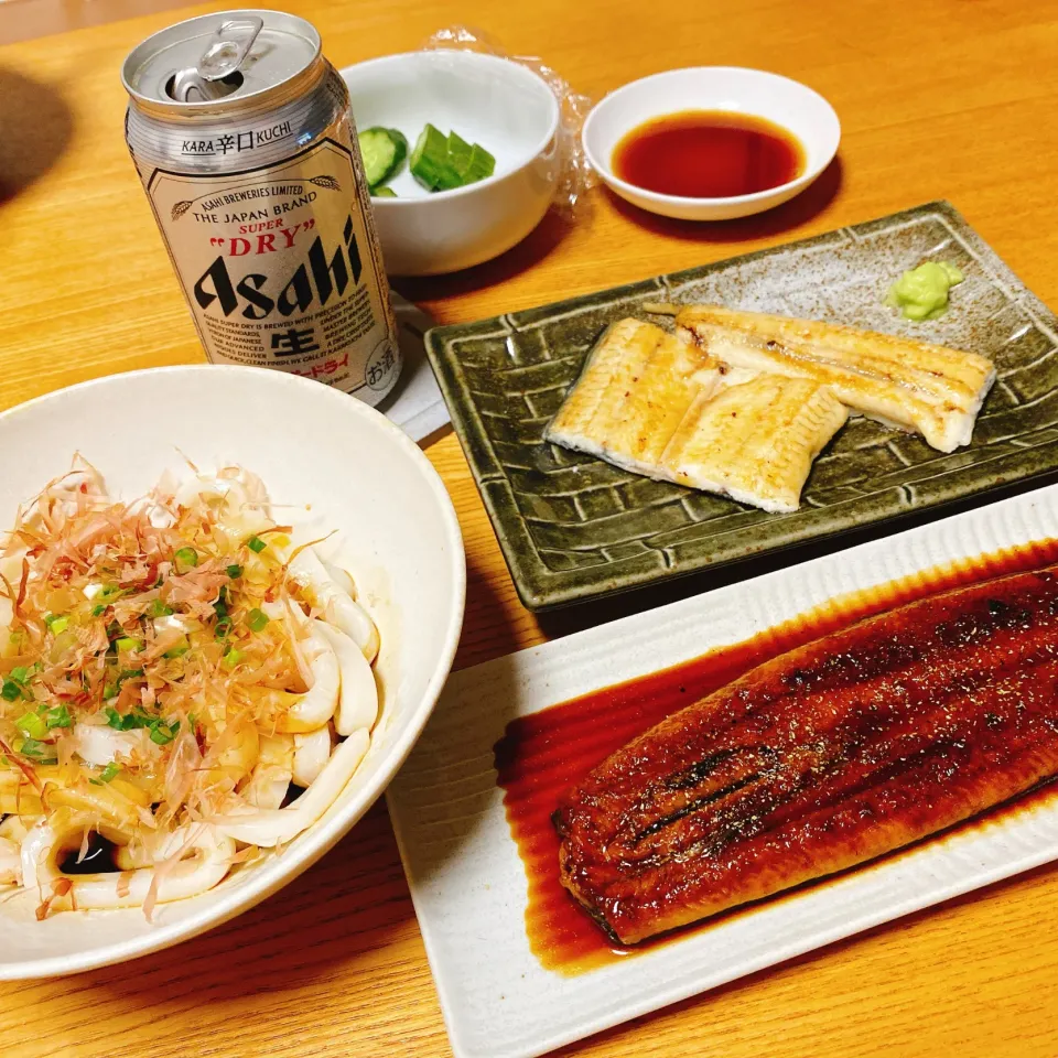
> Determine the additional camera distance of the small white bowl at x=713, y=97 over the grilled white eel fillet at x=854, y=367. [metres] No need to be exact. Format: JSON
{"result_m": 0.11}
> What's the z-distance of the beer can at x=263, y=198 from the camera, in metres? No need to be exact. Format: JSON
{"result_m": 0.38}
> Work out how far the can lid is from the camera's viewpoint. [metres] No need to be exact. Format: JSON
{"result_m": 0.38}
> Tell me if the spot at pixel x=265, y=433 is farther away than the green cucumber slice at x=432, y=161. Format: JSON
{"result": false}
